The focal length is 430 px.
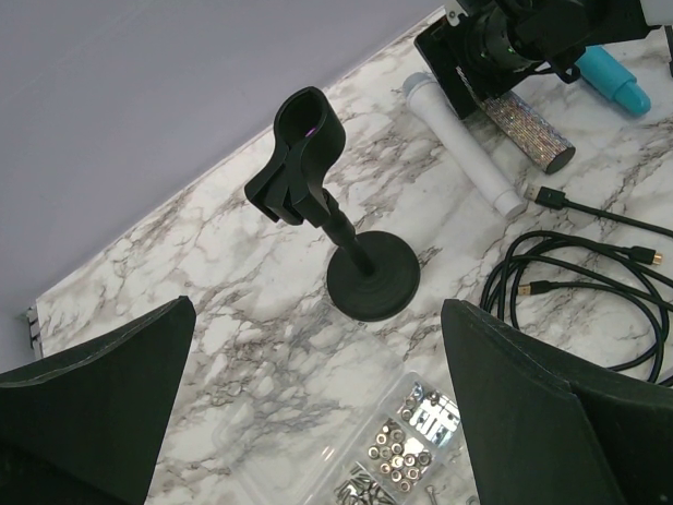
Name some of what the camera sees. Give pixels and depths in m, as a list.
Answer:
- empty clip (307, 132): 0.332 m
- black desk stand (358, 263): 0.459 m

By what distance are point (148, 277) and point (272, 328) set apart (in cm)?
22.7

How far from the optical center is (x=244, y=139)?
26.52 inches

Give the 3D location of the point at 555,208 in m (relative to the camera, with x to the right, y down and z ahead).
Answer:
(0.240, -0.048, 0.464)

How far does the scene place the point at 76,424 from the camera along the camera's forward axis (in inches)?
3.15

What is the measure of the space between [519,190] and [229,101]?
1.354ft

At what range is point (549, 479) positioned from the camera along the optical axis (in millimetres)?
77

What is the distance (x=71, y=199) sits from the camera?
1.981 ft

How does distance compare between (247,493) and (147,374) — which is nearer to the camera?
(147,374)

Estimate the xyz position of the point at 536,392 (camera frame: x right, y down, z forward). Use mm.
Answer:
(38, 27, 81)

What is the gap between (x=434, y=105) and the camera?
53.2 centimetres

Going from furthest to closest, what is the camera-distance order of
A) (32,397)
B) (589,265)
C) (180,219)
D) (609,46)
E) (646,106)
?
1. (180,219)
2. (609,46)
3. (646,106)
4. (589,265)
5. (32,397)

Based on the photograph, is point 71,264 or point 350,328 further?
point 71,264

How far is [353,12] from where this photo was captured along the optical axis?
60.6cm

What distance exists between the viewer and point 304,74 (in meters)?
0.64

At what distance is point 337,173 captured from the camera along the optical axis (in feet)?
1.92

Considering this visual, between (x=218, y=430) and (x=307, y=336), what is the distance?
14.7 centimetres

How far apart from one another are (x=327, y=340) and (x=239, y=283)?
0.500ft
